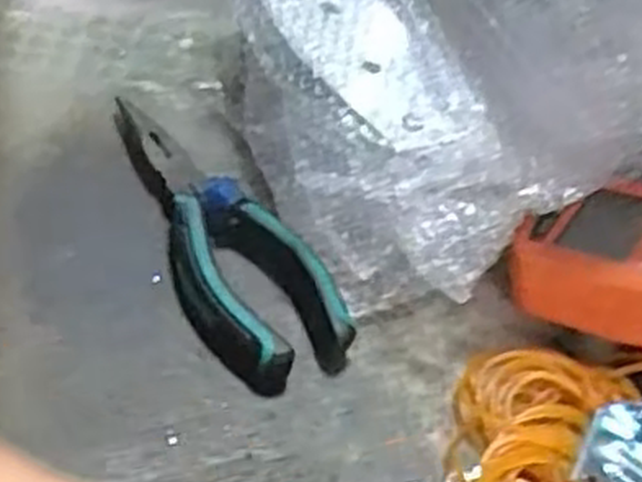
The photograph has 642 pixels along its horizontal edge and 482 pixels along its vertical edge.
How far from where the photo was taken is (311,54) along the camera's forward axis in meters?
0.39

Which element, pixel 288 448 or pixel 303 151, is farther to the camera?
pixel 303 151

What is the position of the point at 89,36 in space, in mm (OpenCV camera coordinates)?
(-116, -102, 466)

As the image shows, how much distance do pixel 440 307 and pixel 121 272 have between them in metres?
0.13

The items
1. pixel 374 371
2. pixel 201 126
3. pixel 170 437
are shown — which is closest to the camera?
pixel 170 437

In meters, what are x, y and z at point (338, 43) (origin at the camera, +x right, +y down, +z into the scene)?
(0.007, -0.083, 0.403)

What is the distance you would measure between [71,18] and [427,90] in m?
0.20

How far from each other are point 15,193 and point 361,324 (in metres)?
0.16

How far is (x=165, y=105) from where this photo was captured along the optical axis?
0.45 metres

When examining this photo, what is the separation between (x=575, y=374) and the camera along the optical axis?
36.9 centimetres

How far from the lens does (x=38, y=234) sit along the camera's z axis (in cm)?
38.2

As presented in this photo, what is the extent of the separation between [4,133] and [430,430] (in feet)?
0.73

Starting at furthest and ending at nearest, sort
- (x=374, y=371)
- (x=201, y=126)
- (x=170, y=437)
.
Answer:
(x=201, y=126) → (x=374, y=371) → (x=170, y=437)

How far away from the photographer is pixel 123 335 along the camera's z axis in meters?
0.35

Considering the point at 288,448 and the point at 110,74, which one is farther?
the point at 110,74

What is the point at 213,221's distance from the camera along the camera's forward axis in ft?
1.29

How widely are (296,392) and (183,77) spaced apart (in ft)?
0.60

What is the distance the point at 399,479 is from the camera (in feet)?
1.10

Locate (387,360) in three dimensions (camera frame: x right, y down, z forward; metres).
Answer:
(0.025, 0.047, 0.374)

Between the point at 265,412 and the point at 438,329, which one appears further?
the point at 438,329

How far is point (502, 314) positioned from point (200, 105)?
0.17 m

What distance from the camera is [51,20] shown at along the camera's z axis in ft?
1.55

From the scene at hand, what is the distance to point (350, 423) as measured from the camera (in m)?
0.35
